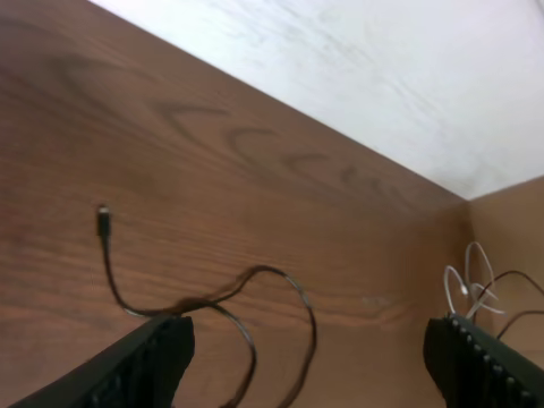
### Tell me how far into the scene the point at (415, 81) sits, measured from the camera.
Roughly 55.1cm.

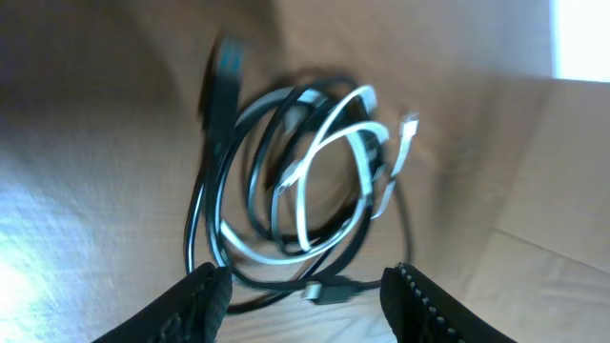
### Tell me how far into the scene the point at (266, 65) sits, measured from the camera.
Roughly 15.6cm.

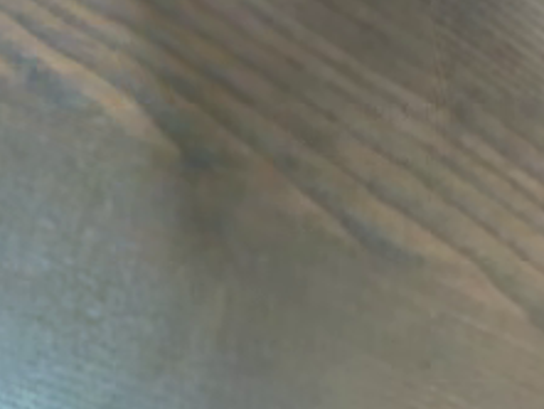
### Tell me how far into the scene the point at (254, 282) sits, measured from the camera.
Roughly 31.8cm.

